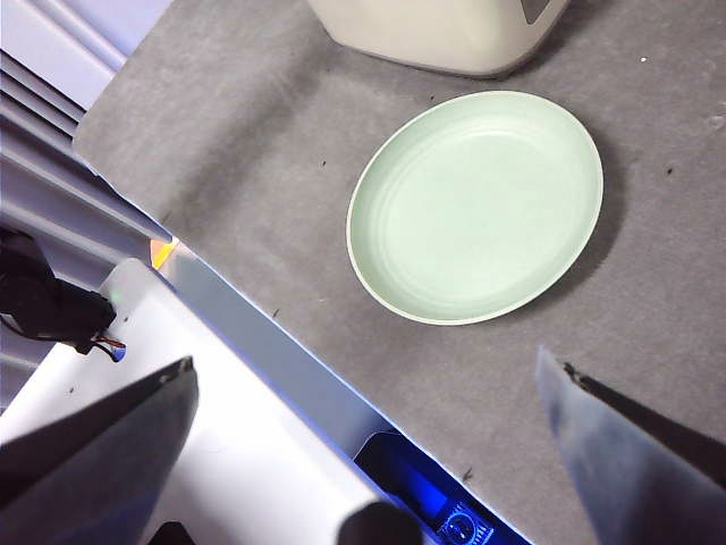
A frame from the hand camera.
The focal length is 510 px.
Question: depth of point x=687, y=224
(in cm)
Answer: 33.0 centimeters.

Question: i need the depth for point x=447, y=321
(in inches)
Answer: It's roughly 14.0 inches from the lens.

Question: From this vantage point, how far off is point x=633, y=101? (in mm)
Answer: Point x=633, y=101 sits about 380 millimeters away.

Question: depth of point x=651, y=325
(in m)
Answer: Estimated at 0.318 meters.

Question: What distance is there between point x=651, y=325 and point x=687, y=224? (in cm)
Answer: Roughly 7.1 centimeters in a straight line.

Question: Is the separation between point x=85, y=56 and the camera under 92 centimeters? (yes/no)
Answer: No.

